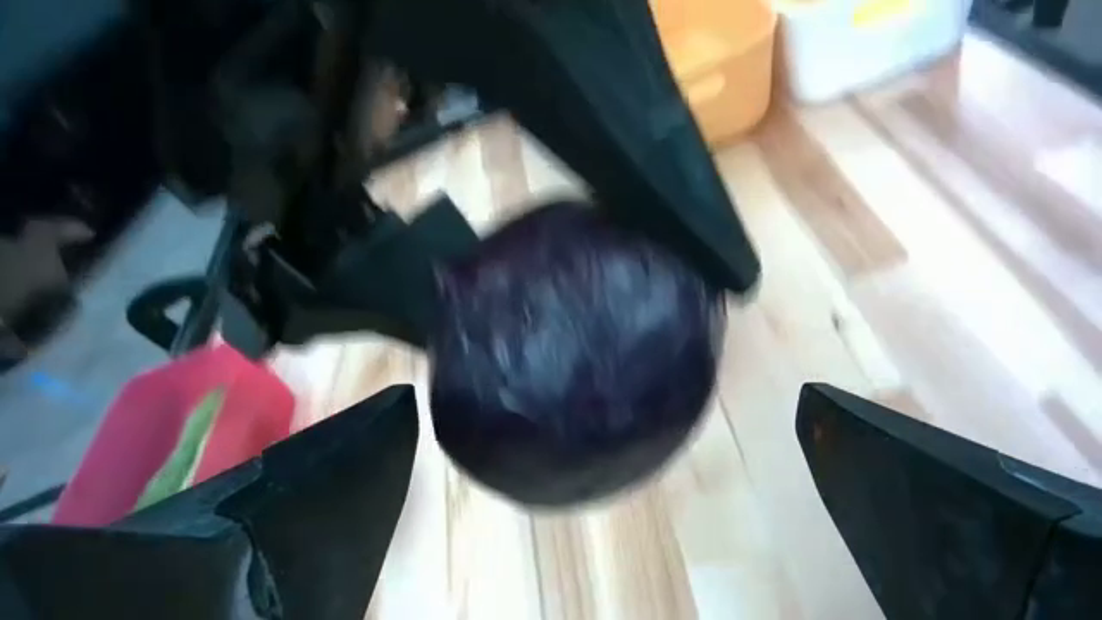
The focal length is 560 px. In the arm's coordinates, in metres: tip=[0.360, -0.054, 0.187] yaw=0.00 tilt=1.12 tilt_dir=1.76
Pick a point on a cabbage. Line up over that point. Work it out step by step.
Cabbage: pixel (577, 352)
Spot straight below the gripper: (608, 413)
Offset right in the image ≈ 0.003 m
Offset up in the image ≈ -0.005 m (measured in the arm's xy plane; from this camera angle, the point appears above the landing spot)
Image right, in the arm's axes = (cos(yaw), sin(yaw)) = (cos(0.00), sin(0.00)) = (1.000, 0.000)
Image up, in the arm's axes = (-sin(yaw), cos(yaw)) = (0.000, 1.000)
Move = offset right × image right + offset up × image up = 0.003 × (1.000, 0.000) + (-0.005) × (0.000, 1.000) = (0.003, -0.005) m
Goal = tip + move = (0.360, -0.054) + (0.003, -0.005) = (0.363, -0.059) m
Distance to move = √(0.003² + (-0.005)²) = 0.006 m
Lined up before moving (within 0.02 m)? 0.006 < 0.02, so yes
